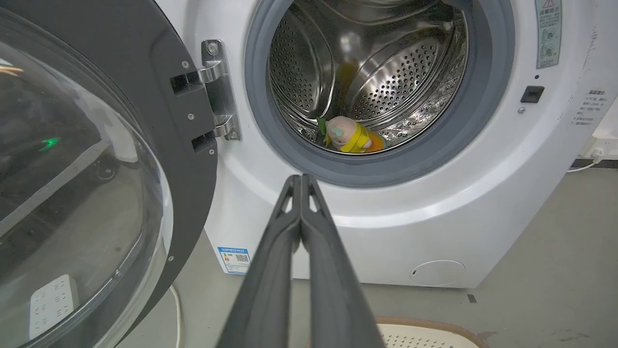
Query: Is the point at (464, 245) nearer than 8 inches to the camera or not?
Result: no
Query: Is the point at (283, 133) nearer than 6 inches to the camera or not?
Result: no
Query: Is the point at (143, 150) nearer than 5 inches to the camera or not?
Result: no
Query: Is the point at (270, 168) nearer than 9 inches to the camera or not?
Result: no
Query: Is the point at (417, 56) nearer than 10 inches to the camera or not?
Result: no
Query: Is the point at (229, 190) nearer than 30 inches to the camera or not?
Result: yes
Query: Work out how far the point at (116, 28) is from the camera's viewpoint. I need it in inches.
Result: Roughly 7.7 inches.
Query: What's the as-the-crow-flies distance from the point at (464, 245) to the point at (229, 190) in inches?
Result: Close to 17.9 inches.
